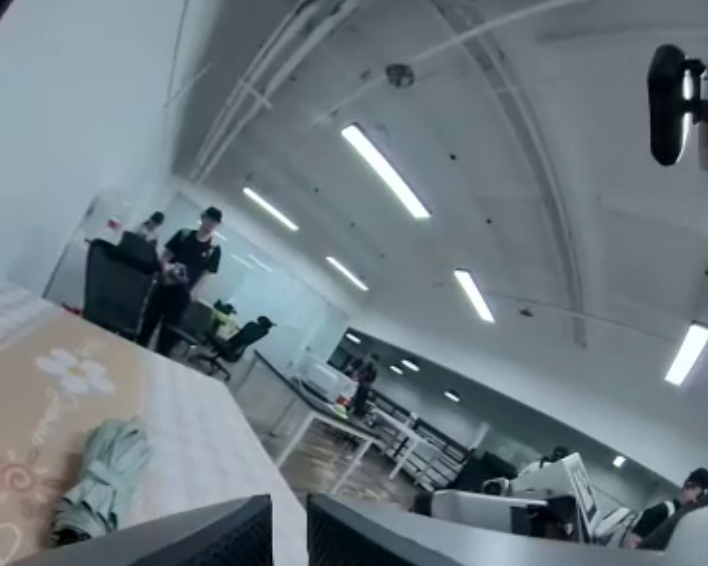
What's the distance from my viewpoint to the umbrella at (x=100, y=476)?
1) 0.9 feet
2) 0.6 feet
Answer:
2)
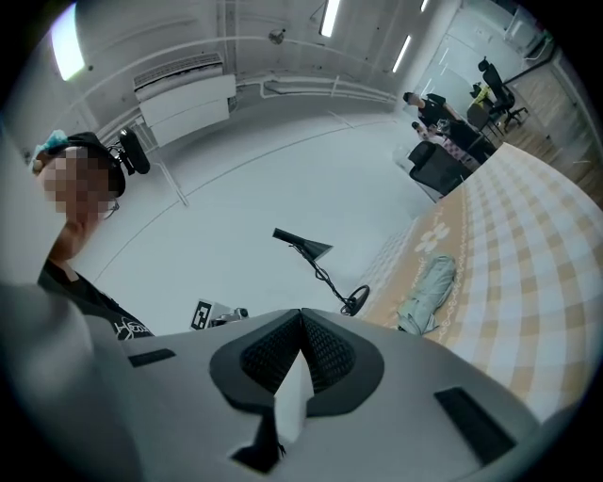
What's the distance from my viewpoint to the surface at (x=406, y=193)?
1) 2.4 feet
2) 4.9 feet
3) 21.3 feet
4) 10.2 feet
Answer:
2)
